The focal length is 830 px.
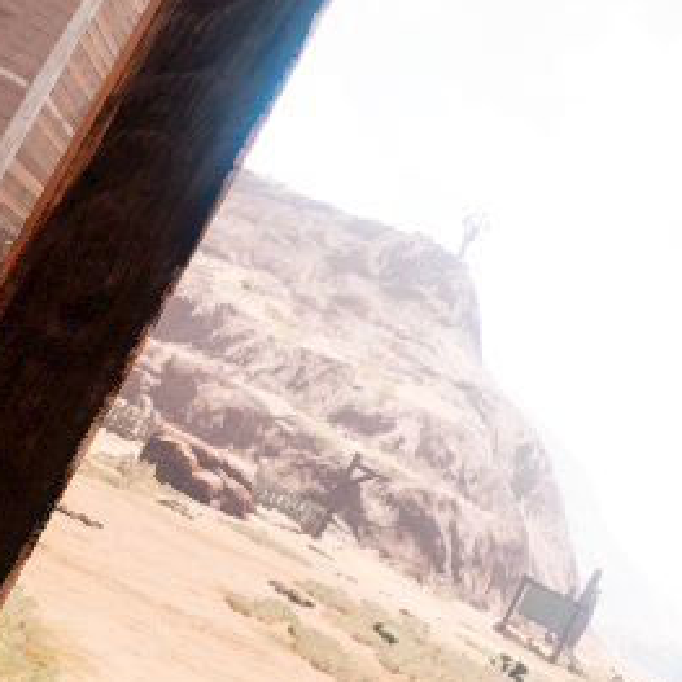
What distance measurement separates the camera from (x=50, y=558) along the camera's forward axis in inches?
306

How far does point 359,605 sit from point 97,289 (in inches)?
568

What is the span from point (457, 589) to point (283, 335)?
50.0ft

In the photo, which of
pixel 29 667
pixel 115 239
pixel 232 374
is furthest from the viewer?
pixel 232 374

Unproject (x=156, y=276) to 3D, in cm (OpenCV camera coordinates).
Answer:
(-22, -7, 107)

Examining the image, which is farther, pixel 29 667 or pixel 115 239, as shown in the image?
pixel 29 667

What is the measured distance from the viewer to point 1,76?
14.0 m

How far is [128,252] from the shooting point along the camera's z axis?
1056 mm

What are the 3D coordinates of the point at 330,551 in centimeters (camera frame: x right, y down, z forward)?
(-26, 625, 2386)

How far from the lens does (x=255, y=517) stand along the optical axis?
23.7 meters

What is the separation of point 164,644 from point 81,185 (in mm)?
6337

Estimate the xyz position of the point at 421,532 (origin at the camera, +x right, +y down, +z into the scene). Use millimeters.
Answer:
(3070, 7293, 30267)

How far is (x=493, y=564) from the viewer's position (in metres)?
33.2

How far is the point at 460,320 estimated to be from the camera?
58174 millimetres

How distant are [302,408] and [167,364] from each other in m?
6.01

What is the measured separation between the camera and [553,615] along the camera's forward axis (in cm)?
2646

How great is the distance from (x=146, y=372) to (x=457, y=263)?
34235 millimetres

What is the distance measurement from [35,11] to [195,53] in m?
14.5

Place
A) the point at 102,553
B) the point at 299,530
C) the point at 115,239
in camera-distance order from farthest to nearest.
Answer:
the point at 299,530 → the point at 102,553 → the point at 115,239

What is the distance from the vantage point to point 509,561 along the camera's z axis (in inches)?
1332

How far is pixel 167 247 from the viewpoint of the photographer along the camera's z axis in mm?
1075

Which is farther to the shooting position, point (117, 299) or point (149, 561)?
point (149, 561)

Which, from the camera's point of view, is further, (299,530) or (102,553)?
(299,530)
